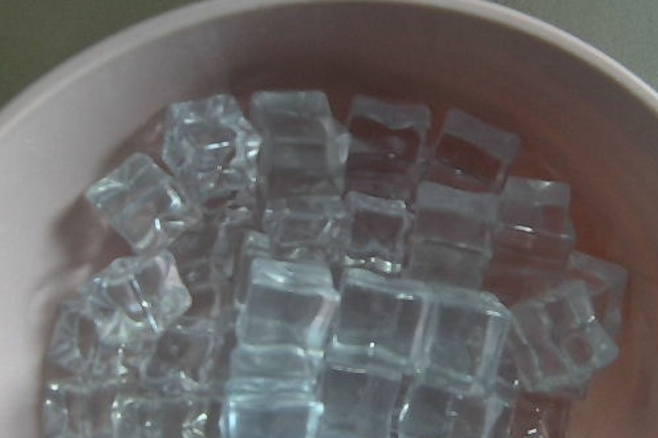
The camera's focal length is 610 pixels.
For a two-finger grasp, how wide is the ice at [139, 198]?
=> Around 2.3 centimeters, I'd say.
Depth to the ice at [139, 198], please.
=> I'd say 15.8 centimeters.
